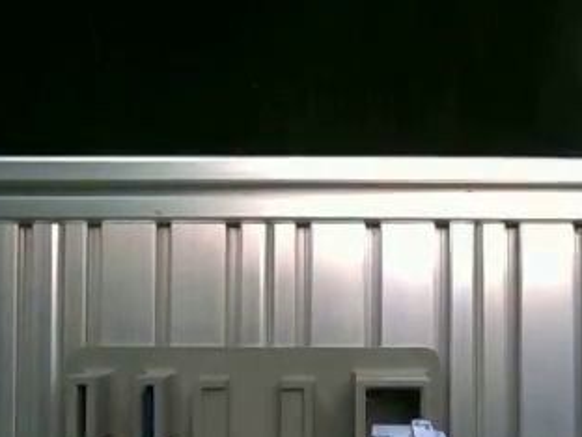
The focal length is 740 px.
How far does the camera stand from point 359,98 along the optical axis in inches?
47.46

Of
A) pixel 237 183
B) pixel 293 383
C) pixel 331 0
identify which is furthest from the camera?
pixel 331 0

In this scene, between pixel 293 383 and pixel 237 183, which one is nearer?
pixel 293 383

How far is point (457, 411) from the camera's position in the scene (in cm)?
40.0

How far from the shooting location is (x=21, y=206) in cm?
43.6

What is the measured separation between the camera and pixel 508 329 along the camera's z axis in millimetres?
404

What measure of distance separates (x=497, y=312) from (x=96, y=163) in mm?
241

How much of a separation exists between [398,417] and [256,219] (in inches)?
5.34

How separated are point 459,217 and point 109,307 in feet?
0.669

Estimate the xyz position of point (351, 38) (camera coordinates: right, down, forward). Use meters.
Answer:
(0.101, -0.289, 1.221)

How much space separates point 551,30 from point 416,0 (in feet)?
0.730

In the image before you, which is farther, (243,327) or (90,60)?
(90,60)

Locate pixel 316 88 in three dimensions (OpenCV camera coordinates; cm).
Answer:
(4.4, -20.6, 121.7)

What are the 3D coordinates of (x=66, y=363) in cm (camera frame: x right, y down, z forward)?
(-12.5, 8.2, 42.5)

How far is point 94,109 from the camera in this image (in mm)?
1261

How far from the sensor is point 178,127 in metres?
1.238

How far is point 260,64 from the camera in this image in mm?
1235

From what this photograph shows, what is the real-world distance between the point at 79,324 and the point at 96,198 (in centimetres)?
7.1

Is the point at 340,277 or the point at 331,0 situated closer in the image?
the point at 340,277

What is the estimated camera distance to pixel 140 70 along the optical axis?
49.62 inches

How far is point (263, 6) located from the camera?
4.093ft

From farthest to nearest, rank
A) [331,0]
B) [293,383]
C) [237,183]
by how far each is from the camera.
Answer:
[331,0]
[237,183]
[293,383]

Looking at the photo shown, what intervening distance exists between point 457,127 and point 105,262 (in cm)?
85.5
